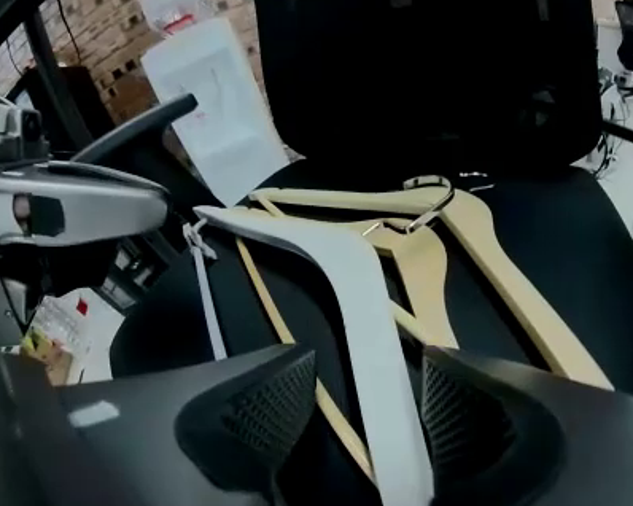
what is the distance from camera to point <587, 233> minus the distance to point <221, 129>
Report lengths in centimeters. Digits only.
-57.3
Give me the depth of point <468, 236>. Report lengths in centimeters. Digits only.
15.0
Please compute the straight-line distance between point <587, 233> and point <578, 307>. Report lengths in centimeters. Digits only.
7.9
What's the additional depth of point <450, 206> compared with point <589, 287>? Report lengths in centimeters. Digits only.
8.1
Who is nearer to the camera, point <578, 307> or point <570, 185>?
point <578, 307>
